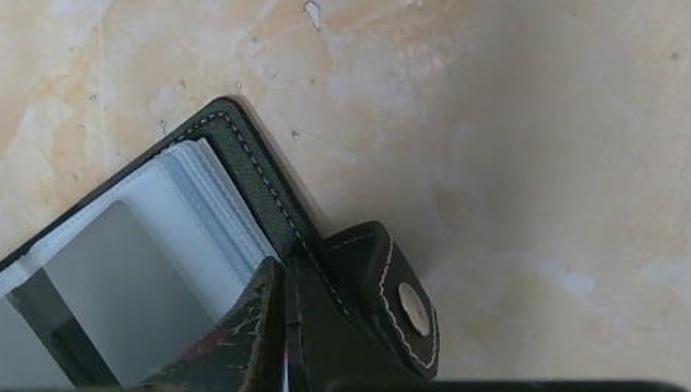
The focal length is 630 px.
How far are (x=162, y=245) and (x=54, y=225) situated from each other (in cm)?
4.1

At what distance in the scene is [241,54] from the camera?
144 mm

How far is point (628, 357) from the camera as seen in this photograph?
13.6cm

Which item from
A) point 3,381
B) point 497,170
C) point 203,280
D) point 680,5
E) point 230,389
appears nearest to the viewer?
point 230,389

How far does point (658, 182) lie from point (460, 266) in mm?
43

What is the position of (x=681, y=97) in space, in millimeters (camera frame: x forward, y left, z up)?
(118, -61, 18)

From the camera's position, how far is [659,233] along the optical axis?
12.6cm

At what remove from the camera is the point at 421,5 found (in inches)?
5.02

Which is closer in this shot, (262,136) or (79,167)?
(262,136)

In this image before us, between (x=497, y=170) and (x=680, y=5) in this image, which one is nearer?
(x=680, y=5)

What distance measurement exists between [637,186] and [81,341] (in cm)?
14.7

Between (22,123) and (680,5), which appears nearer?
(680,5)

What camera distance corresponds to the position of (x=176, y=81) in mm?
152

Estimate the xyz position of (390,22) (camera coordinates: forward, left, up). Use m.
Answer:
(0.131, -0.009, 0.036)

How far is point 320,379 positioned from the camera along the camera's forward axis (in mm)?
79

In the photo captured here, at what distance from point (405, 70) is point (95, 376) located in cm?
12.2

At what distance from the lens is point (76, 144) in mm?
169

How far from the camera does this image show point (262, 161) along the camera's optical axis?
0.483 feet

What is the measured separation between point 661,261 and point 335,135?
71mm

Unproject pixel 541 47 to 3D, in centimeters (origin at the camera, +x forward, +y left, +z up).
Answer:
(12.3, -3.7, 2.9)

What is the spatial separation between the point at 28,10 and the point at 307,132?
84 millimetres

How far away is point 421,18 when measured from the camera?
0.422ft

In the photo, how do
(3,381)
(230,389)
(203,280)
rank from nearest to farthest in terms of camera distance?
(230,389)
(203,280)
(3,381)
